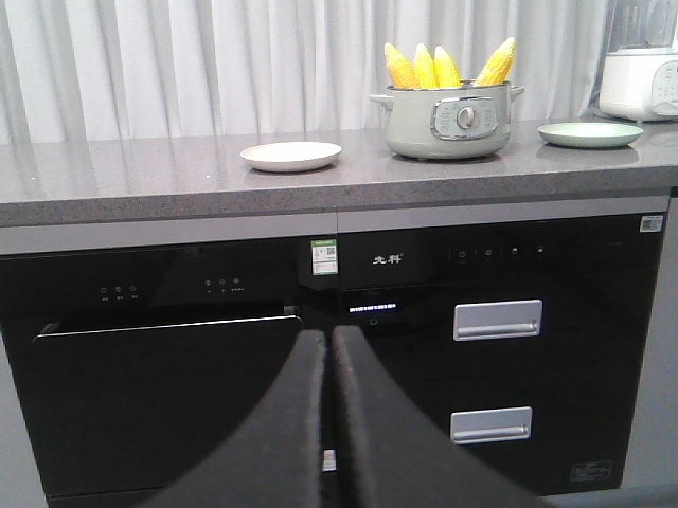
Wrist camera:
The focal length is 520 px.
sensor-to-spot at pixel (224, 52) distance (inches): 54.6
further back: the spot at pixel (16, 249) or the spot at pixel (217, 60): spot at pixel (217, 60)
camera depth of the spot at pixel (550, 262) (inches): 37.5
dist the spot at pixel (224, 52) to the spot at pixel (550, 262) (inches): 37.7
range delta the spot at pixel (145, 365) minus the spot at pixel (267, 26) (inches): -17.3
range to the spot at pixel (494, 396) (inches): 41.0
